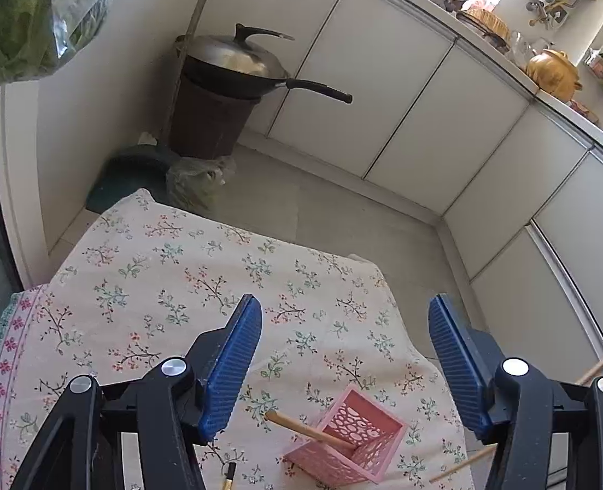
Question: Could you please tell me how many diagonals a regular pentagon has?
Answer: A regular pentagon has five diagonals.

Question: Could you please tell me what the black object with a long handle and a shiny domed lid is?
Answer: A lidded frying pan or wok.

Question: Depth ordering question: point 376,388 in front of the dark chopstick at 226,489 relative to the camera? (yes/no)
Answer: no

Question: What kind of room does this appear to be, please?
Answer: It appears to be a kitchen, with pale cabinets and a countertop.

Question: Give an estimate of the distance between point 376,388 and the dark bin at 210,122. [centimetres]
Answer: 76.1 centimetres

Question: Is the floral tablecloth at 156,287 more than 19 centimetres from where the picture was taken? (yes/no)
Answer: yes

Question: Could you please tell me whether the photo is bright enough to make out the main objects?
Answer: Yes, the lighting is bright enough to make out the main objects clearly.

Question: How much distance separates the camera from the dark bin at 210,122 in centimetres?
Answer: It's about 85.4 centimetres away.

